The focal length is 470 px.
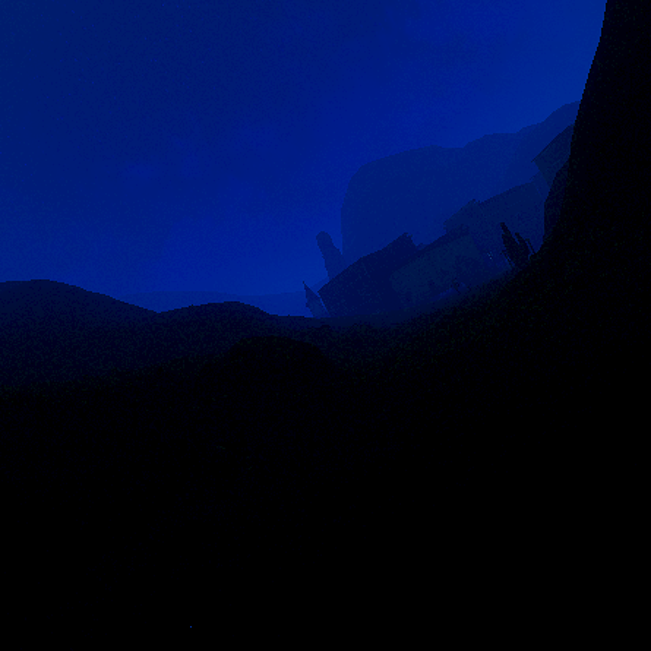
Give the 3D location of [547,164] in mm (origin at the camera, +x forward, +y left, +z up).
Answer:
(57317, -28240, 20381)

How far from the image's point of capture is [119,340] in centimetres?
3537

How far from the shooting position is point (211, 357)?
23539 millimetres

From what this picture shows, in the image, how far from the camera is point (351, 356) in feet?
87.7

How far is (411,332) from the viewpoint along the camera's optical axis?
29.8 meters

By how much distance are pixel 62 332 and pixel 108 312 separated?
30.5 ft

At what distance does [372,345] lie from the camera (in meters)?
30.4

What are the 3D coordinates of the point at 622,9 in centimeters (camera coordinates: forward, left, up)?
(1407, -952, 1009)

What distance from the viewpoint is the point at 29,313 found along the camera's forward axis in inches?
1607

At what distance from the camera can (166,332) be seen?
37.0m

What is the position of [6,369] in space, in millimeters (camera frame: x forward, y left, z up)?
(28664, 19066, -2553)

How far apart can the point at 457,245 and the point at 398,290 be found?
11.3 m

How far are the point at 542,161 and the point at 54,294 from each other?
192 ft

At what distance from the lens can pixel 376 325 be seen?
49.2 meters

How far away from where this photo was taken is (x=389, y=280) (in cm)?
7395
